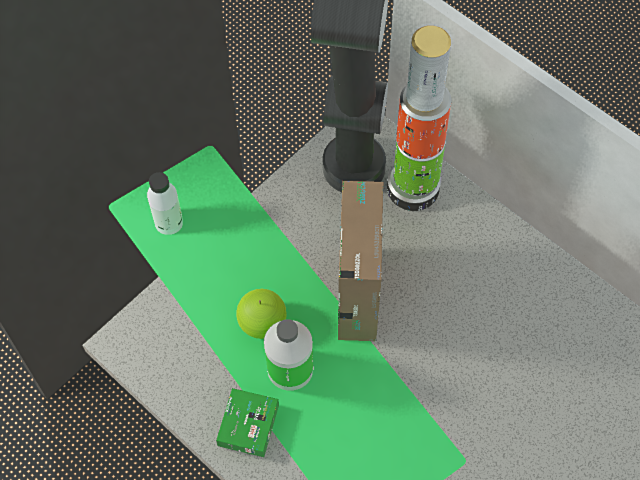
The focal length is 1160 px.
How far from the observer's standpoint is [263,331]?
1720mm

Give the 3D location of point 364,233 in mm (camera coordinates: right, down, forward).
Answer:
(62, -9, 1612)

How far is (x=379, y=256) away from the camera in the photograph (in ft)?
5.232

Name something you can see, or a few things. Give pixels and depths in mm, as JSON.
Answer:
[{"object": "can", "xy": [422, 128], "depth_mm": 1669}]

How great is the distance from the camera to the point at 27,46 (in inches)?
70.60

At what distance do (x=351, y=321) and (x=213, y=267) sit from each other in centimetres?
25.8

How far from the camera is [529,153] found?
74.50 inches

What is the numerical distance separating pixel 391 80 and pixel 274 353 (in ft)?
2.091

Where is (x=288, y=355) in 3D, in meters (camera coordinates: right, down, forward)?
(-0.044, 0.162, 1.630)

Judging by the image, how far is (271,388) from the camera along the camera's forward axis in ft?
5.669

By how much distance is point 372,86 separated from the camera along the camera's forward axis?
163.3cm

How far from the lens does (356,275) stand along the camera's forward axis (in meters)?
1.581

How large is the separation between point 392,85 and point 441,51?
1.726 ft

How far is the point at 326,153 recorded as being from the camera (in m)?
1.883

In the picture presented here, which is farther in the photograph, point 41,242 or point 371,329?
point 41,242

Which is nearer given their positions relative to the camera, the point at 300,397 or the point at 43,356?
the point at 300,397

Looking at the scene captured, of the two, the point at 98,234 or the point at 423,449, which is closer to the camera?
the point at 423,449

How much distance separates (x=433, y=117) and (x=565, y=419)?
48.2 centimetres
